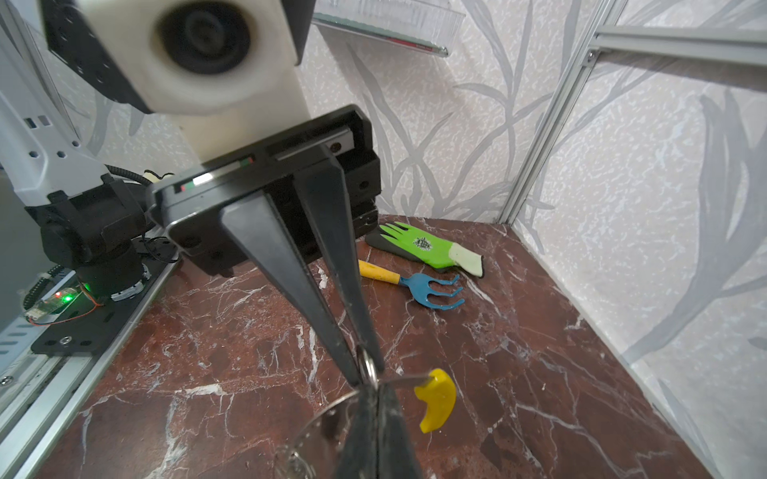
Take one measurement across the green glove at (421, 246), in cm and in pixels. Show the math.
Real span ≈ 20.4 cm
Endpoints: (385, 232), (482, 270)
Span in pixels = √((482 − 385)² + (270 − 232)²) = 104 px
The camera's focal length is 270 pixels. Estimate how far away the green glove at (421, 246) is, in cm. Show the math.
Depth = focal length × real span ÷ span in pixels = 270 × 20.4 ÷ 104 = 53.0 cm
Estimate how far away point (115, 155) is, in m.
0.590
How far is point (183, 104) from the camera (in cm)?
6.9
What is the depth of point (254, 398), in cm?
30.8
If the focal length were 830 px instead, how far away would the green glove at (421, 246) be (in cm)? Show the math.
Depth = focal length × real span ÷ span in pixels = 830 × 20.4 ÷ 104 = 162.8 cm
